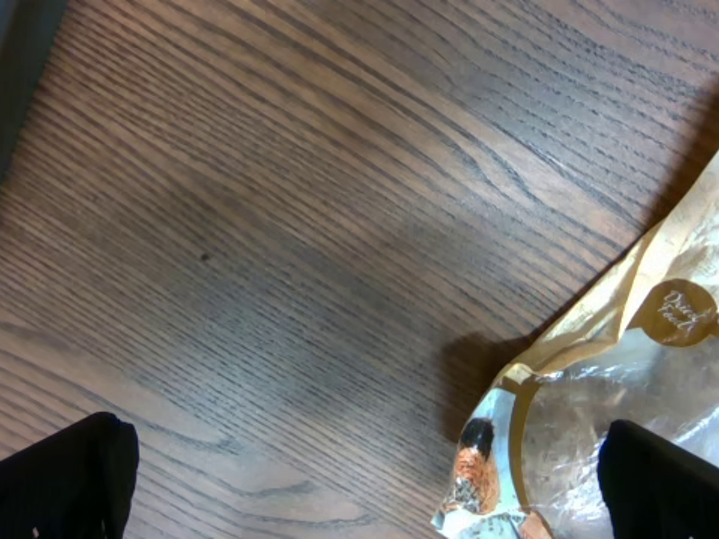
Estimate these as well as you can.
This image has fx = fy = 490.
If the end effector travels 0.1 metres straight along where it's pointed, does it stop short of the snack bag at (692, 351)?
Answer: no
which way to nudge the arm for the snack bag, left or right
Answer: Right, judging by the image.
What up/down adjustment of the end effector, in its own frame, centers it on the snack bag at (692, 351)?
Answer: Move 0.022 metres down.
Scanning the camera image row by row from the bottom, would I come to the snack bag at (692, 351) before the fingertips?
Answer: No.
